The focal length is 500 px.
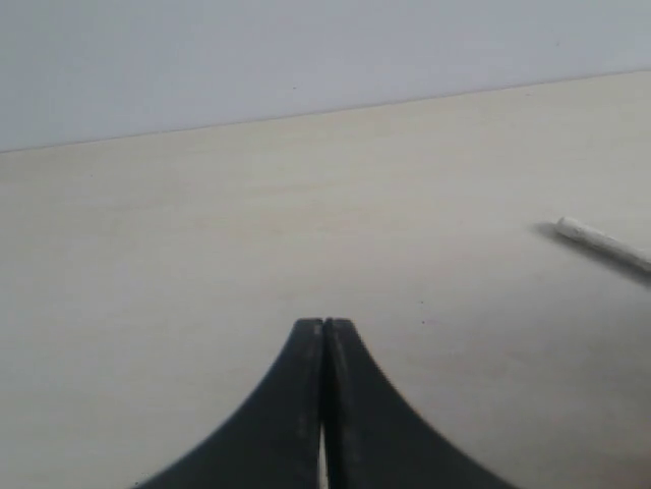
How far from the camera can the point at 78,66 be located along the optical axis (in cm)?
48.0

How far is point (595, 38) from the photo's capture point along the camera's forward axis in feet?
1.58

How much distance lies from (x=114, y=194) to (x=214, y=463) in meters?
0.48

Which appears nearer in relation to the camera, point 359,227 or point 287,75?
point 359,227

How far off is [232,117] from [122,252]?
183 mm

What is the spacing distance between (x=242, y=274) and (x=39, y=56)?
0.28 metres

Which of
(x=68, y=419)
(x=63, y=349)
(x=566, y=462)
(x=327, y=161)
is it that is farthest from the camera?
(x=327, y=161)

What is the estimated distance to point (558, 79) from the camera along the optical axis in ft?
1.70

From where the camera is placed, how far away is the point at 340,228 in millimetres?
441

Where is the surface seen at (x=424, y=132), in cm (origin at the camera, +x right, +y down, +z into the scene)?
(10.0, -8.8, 49.6)

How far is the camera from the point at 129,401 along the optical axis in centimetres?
37.3

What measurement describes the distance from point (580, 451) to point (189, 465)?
12.91 inches

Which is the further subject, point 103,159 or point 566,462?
point 103,159

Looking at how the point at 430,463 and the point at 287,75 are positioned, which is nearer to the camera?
the point at 430,463

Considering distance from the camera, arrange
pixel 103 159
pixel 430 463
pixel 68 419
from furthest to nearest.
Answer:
1. pixel 103 159
2. pixel 68 419
3. pixel 430 463

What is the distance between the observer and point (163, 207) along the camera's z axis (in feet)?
1.59

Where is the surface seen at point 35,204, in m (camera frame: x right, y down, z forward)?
(-0.290, -0.018, 0.509)

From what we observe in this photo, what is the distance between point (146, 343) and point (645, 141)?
463 mm

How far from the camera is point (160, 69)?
48.7 cm

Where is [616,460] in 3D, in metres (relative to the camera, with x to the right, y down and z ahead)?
(0.179, 0.146, 0.308)

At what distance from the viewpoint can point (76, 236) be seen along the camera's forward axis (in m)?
0.48

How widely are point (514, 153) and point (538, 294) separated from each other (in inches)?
5.76

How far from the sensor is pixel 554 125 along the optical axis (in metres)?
0.48
